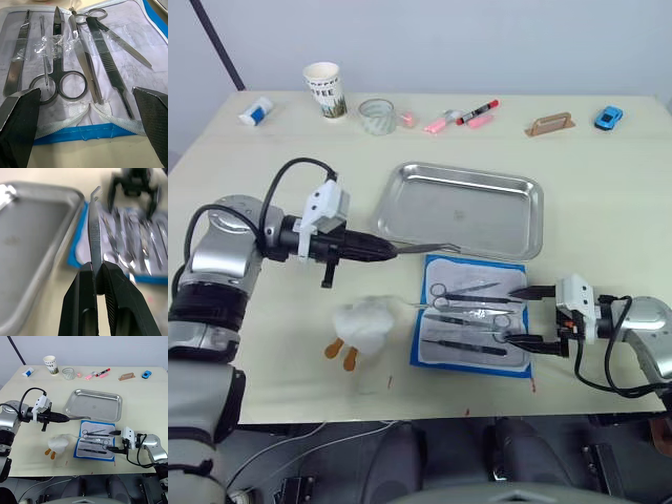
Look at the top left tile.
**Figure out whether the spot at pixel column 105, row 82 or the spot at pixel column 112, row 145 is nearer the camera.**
spot at pixel column 112, row 145

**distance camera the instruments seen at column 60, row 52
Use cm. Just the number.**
12.3

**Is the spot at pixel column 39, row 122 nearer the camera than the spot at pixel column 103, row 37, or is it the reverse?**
spot at pixel column 39, row 122

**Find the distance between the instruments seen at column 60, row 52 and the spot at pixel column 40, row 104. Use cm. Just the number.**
5.2

